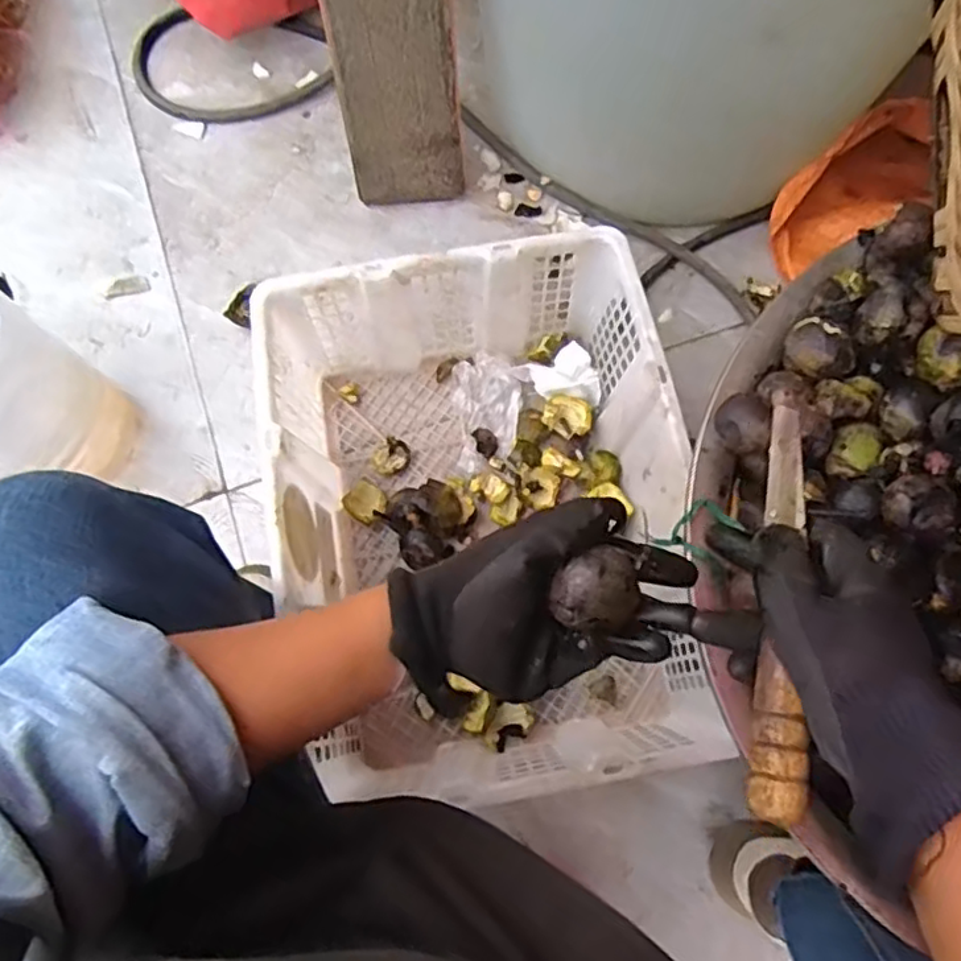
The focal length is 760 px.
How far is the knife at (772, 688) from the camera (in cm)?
37.5
